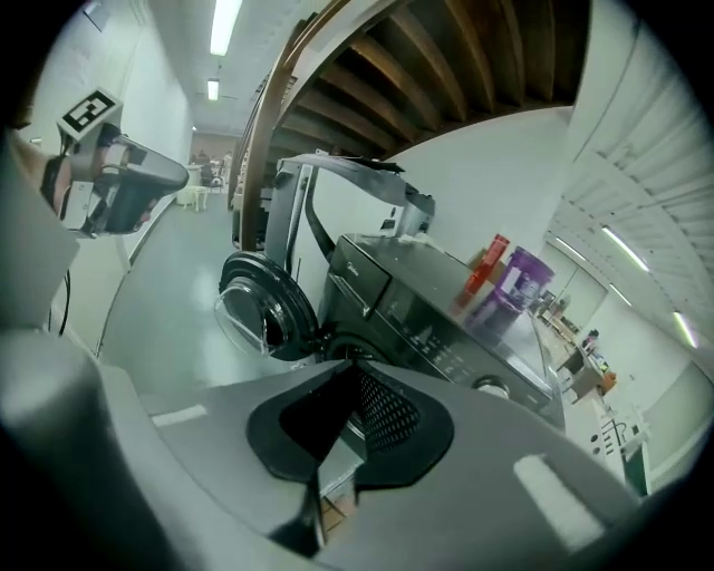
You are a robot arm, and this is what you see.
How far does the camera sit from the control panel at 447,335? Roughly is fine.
approx. 10 inches

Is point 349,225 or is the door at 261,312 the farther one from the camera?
point 349,225

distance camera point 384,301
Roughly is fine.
approx. 14 inches

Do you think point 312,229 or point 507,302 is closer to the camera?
point 507,302

